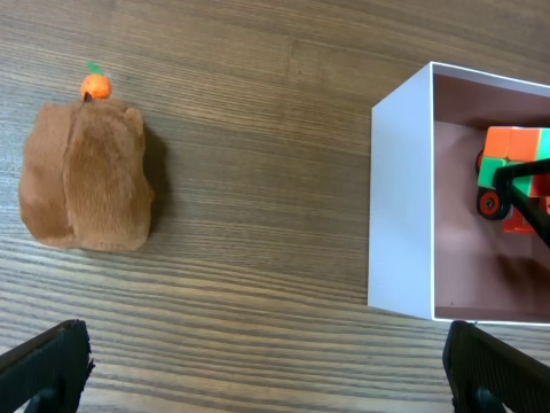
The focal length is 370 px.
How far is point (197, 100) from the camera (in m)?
0.330
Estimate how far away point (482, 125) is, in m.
0.384
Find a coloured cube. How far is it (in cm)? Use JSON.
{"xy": [490, 162], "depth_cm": 32.1}
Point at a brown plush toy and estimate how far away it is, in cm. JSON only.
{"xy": [86, 193], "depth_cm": 21.9}
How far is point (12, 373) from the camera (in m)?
0.068
